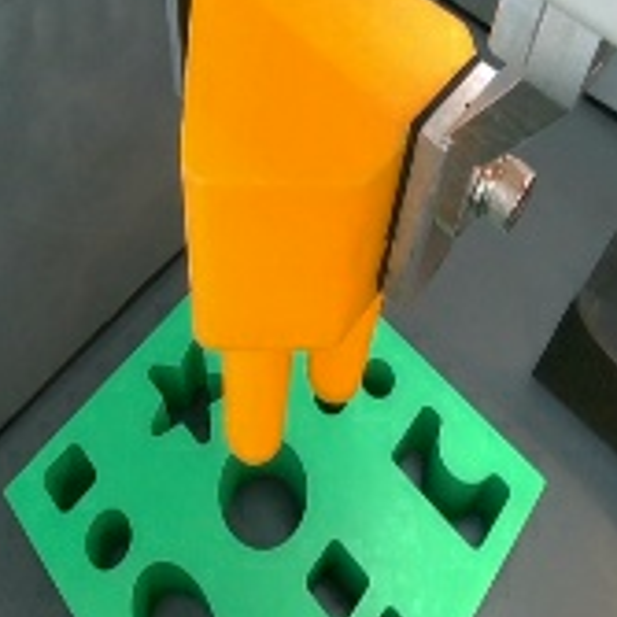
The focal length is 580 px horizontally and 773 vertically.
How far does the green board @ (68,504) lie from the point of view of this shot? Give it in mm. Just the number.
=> 364
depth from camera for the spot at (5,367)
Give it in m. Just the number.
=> 0.391
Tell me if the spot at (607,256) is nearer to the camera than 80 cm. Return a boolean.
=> True
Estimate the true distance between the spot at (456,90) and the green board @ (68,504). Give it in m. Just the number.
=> 0.337
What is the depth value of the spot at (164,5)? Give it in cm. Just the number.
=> 44.1
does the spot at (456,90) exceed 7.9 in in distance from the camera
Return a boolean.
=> False
